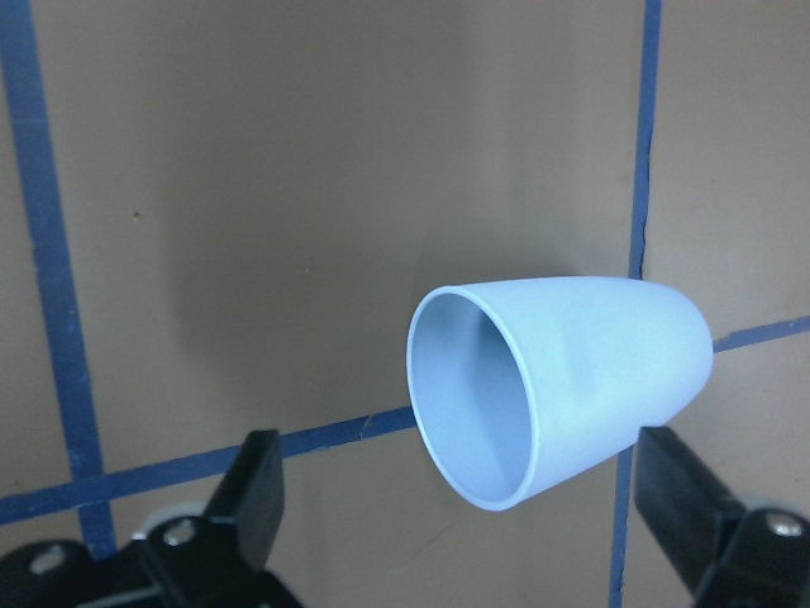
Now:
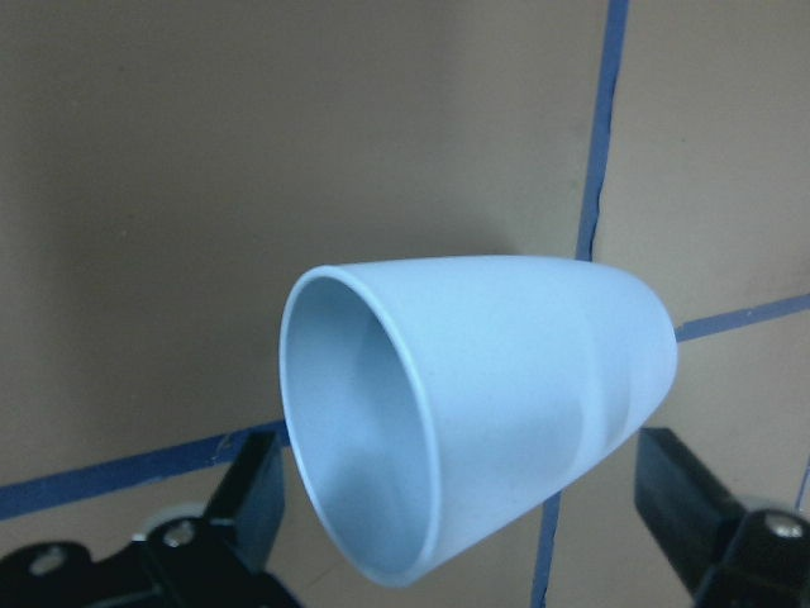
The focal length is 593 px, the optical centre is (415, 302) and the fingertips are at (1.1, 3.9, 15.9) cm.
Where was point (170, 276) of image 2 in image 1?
[333, 298]
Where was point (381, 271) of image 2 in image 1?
[491, 288]
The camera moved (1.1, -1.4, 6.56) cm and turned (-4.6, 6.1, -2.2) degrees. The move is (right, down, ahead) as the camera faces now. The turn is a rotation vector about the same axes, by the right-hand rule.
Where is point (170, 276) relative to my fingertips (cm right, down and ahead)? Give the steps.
In image 1: (333, 298)
Lens distortion: small
With the camera's turn undone = (333, 298) rotated by (4.6, -6.1, 2.2) degrees = (268, 245)
Parallax in x = 268 - 170 = 98 px
Pixels from centre = 268 - 415 = -147 px
Depth = (focal length × move right - pixels from centre × move ahead) / parallax = (593 × 1.1 - (-147) × 6.56) / 98 = (652.3 - (-964.32)) / 98 = 1616.62 / 98 = 16.5 cm
Right of the camera = (x - centre x) × depth / focal length = (170 - 415) × 16.5 / 593 = -6.8 cm
Down from the camera = (y - centre y) × depth / focal length = (276 - 302) × 16.5 / 593 = -0.7 cm
Offset = (right, down, depth) - fingertips = (-6.8, -0.7, 16.5) - (1.1, 3.9, 15.9) = (-7.9, -4.6, 0.6) cm
Between the fingers? no
